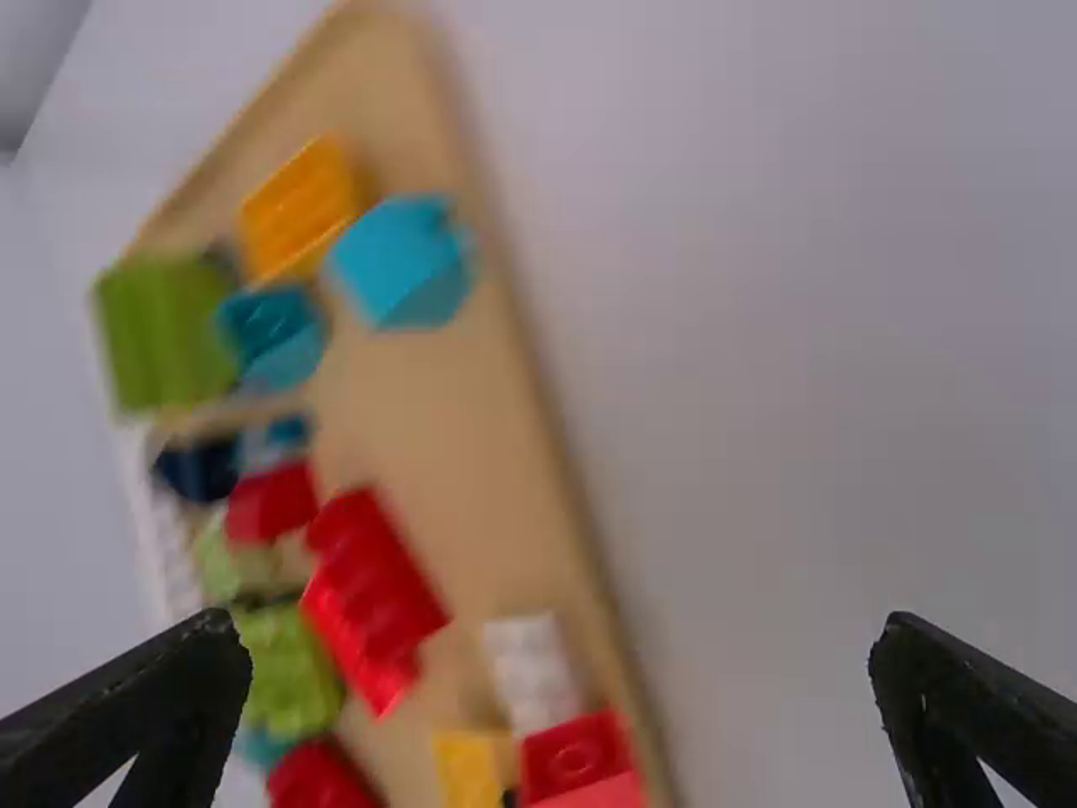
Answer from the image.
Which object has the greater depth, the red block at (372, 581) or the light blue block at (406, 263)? the red block
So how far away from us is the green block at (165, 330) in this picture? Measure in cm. 25.4 centimetres
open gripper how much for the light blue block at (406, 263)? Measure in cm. 4.3 centimetres
